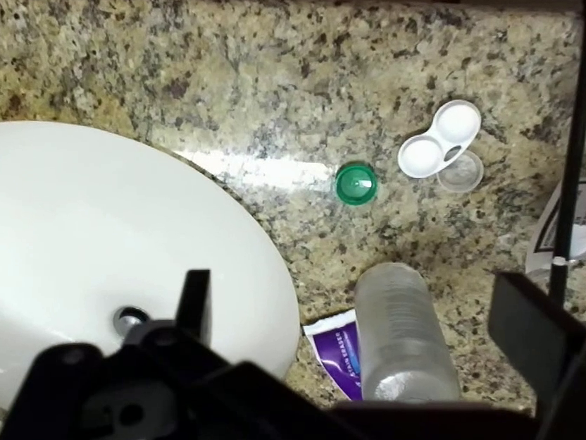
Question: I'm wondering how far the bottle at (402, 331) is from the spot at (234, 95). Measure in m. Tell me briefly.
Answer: The distance from the spot at (234, 95) to the bottle at (402, 331) is 0.202 metres.

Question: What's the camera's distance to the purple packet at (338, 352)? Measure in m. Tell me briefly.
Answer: The estimated depth of the purple packet at (338, 352) from the camera is 0.432 metres.

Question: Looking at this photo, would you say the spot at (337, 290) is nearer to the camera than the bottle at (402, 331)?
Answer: No.

